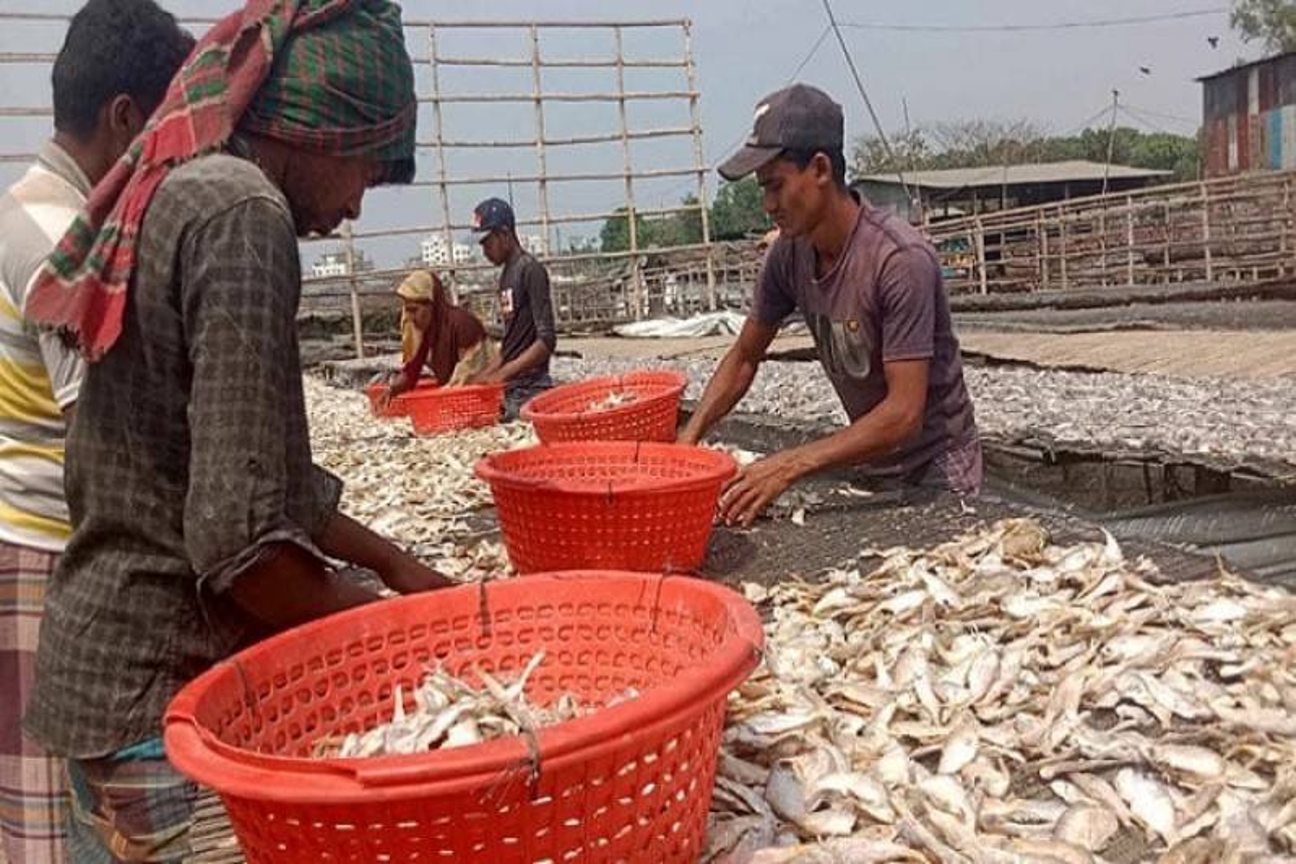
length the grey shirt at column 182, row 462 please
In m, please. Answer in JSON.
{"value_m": 0.67}

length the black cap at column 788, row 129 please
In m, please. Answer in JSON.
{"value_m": 0.27}

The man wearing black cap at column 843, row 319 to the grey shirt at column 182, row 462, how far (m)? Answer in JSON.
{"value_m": 1.78}

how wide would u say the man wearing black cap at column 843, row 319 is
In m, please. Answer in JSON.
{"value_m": 0.47}

